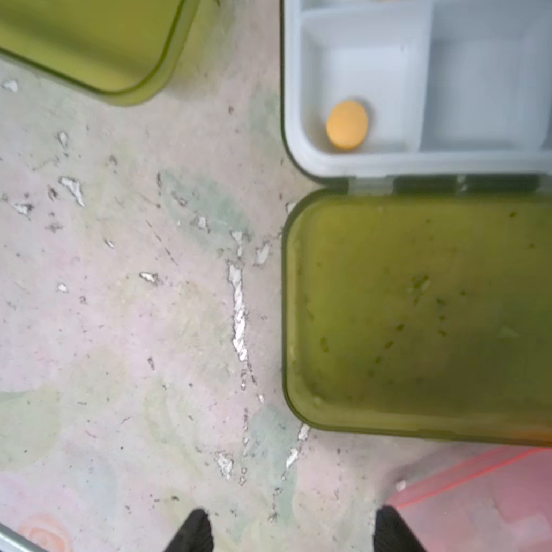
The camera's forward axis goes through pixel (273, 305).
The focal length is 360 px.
I'm trying to figure out where the green lid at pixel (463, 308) is compared to the tips of the gripper fingers. Can you give me x, y, z in centimeters? The axes follow the camera: x right, y down, z forward. (5.7, -5.2, 1.9)
Work out the vector from the gripper's fingertips to the round orange pill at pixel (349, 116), giving x, y, z in centimeters along the camera axes x right, y down, z forward. (1.9, -10.3, 0.8)
